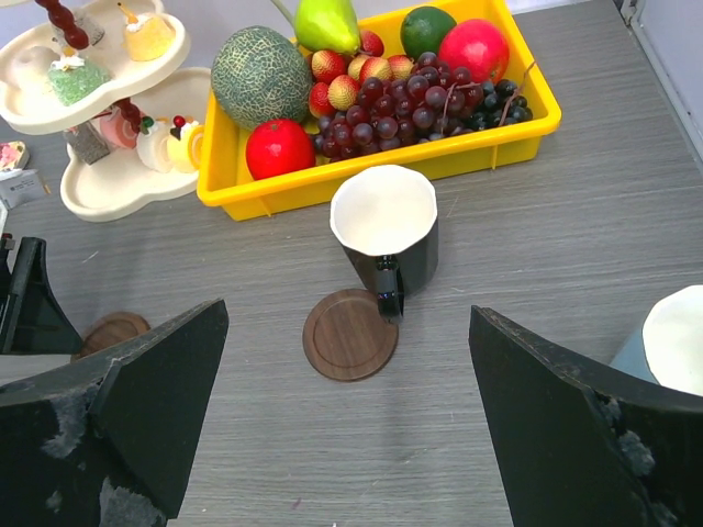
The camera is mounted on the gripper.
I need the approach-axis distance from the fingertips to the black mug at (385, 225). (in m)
Approx. 0.160 m

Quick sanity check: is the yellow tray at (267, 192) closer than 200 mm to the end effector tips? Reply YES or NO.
NO

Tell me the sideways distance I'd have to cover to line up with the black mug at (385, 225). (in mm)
Right 27 mm

